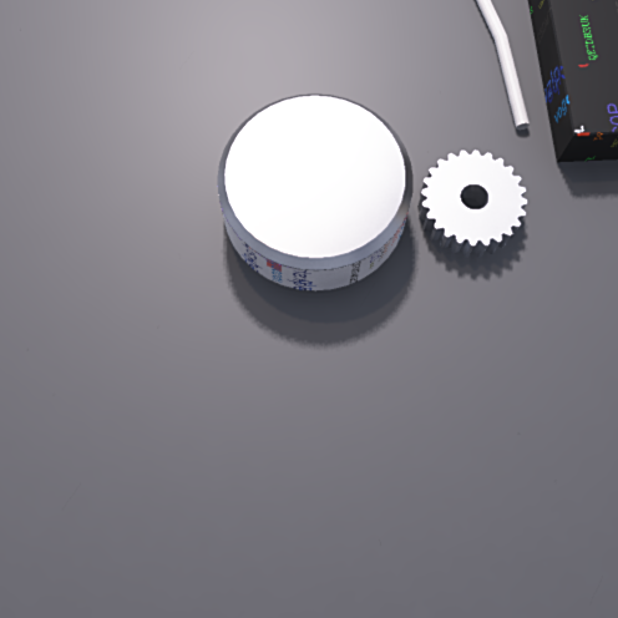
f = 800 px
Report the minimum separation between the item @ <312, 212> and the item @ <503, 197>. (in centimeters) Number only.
0.6
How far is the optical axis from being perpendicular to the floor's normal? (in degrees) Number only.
72
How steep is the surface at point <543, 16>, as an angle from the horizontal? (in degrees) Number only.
89
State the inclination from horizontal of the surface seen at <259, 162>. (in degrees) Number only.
0
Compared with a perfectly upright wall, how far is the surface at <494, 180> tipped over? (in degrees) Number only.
90
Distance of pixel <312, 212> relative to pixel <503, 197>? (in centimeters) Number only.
9.1
